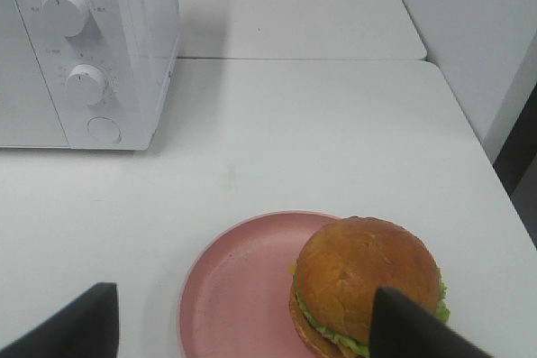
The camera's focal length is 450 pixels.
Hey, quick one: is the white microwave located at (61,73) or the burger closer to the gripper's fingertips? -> the burger
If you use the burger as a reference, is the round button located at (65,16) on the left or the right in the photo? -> left
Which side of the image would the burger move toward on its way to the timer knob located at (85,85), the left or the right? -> left
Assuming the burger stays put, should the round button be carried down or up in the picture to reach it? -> down
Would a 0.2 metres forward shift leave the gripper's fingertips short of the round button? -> yes
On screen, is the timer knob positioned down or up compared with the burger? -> up
